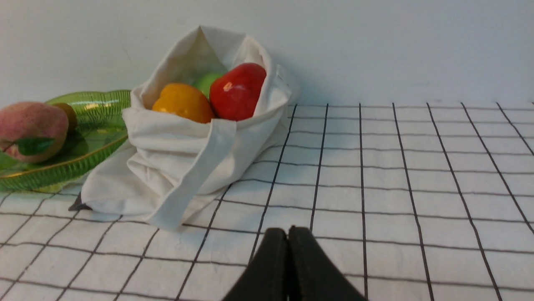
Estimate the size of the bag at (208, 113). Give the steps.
Physical size: about 24.9 cm
Edge pixels: (114, 213), (266, 52)
Apparent size = sqrt((266 - 114)^2 + (213 - 52)^2) = 221 px
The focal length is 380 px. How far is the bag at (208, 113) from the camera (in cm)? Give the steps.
Depth = focal length * physical size / apparent size = 380 * 24.9 / 221 = 42.8 cm
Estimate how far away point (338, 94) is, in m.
0.58
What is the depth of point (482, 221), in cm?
35.4
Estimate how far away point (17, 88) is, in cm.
64.6
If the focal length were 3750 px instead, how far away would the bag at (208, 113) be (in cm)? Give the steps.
Depth = focal length * physical size / apparent size = 3750 * 24.9 / 221 = 422.5 cm
